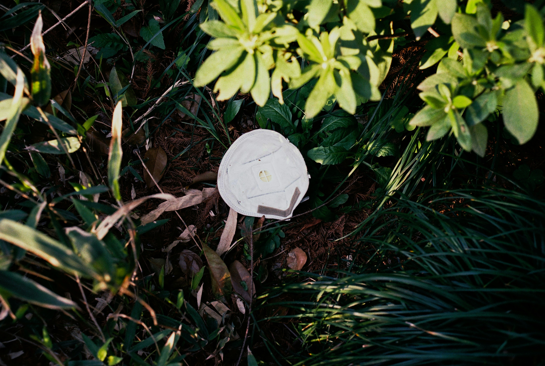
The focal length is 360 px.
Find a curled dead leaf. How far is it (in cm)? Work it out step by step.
Location: (217, 273)
Endpoints: (205, 244), (224, 294)
Size in the image = sqrt((224 - 205)^2 + (294 - 244)^2) = 53 px
Physical size ≈ 8.6 cm
Depth = focal length * physical size / size in the image = 360 * 8.6 / 53 = 58.4 cm
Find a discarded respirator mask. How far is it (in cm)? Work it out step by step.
Location: (263, 175)
Endpoints: (227, 151), (300, 200)
Size in the image = sqrt((300 - 227)^2 + (200 - 151)^2) = 88 px
Physical size ≈ 14.6 cm
Depth = focal length * physical size / size in the image = 360 * 14.6 / 88 = 59.7 cm
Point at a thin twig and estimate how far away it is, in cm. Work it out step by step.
Location: (163, 192)
Endpoints: (134, 149), (201, 249)
Size in the image = sqrt((201 - 134)^2 + (249 - 149)^2) = 120 px
Physical size ≈ 20.4 cm
Depth = focal length * physical size / size in the image = 360 * 20.4 / 120 = 61.2 cm
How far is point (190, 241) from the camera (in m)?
0.62
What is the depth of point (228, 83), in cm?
34.8
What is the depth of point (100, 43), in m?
0.62
